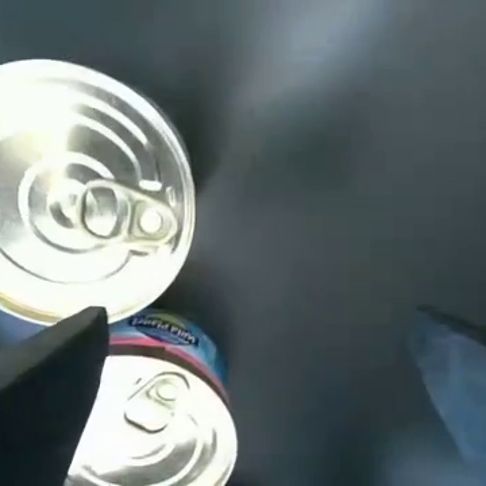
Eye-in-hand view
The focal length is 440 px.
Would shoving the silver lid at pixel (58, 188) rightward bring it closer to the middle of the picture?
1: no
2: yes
2
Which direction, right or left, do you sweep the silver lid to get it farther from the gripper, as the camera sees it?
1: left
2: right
1
